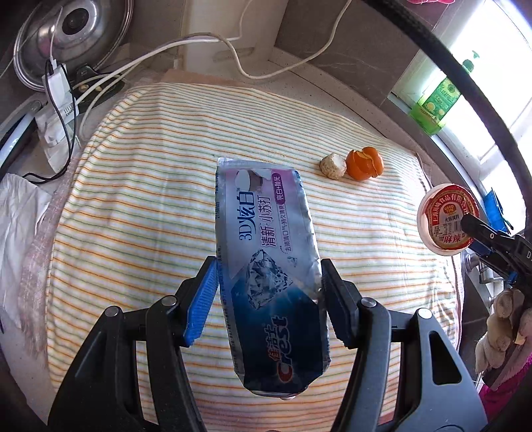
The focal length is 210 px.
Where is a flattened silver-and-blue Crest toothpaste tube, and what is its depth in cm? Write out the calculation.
Position in the image: (271, 276)
Edge pixels: (218, 282), (322, 271)
Size in the image = √((322 − 218)² + (282 − 271)²) = 105 px
True size ≈ 5.6 cm
Depth = focal length × true size ÷ size in the image = 210 × 5.6 ÷ 105 = 11.2 cm
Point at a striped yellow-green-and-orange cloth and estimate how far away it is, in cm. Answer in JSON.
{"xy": [140, 213], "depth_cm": 16.7}
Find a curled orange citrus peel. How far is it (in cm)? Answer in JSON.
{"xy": [365, 163], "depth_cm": 25.4}
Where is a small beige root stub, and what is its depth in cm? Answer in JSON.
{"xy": [332, 166], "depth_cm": 24.8}
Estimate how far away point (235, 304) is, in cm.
9.7
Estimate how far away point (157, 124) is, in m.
0.218
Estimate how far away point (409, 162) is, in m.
0.349
